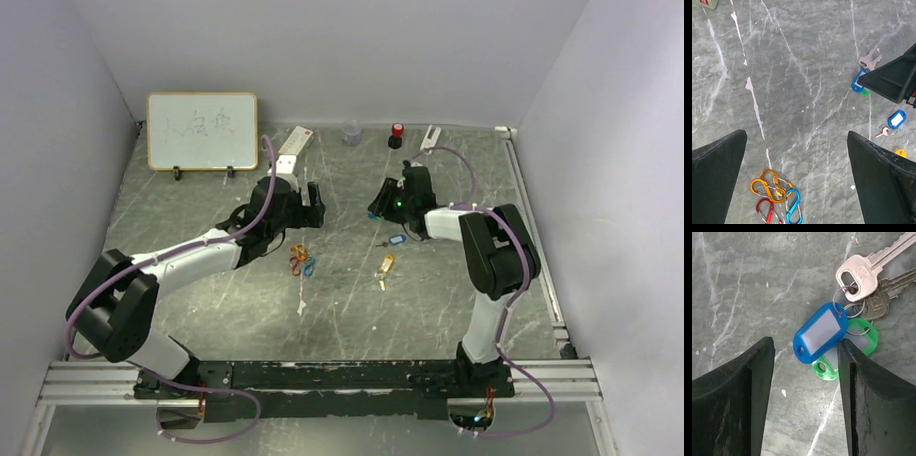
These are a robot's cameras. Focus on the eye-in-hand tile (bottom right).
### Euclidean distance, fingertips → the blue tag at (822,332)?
0.008 m

